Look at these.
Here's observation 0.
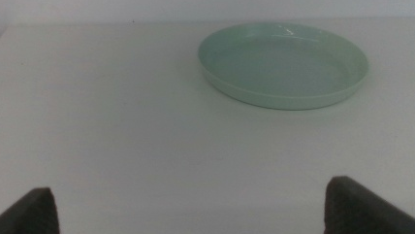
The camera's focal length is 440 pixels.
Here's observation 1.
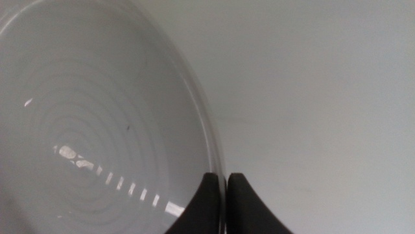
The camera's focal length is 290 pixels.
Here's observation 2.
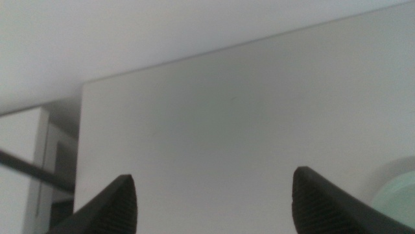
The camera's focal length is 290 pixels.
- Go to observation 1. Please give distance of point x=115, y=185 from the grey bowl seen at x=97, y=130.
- 2.2 centimetres
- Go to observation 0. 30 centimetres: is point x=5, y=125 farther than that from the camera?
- yes
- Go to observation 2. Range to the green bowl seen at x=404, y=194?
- 37.4 centimetres
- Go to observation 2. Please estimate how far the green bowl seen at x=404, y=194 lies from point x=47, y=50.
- 59.3 centimetres
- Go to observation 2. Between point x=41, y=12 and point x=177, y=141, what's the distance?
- 28.9 centimetres
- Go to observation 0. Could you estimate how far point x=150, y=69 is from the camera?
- 50.8 centimetres
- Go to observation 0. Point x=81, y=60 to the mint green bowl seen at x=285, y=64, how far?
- 24.3 centimetres
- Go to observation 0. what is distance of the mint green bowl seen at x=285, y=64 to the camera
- 51.5 centimetres
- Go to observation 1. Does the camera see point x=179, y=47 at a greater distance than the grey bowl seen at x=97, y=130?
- yes
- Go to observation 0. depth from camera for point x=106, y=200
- 33.1 centimetres
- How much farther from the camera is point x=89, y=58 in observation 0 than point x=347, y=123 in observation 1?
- 35.2 centimetres
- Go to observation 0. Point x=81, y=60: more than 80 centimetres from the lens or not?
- no
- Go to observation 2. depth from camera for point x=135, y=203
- 11.6 centimetres
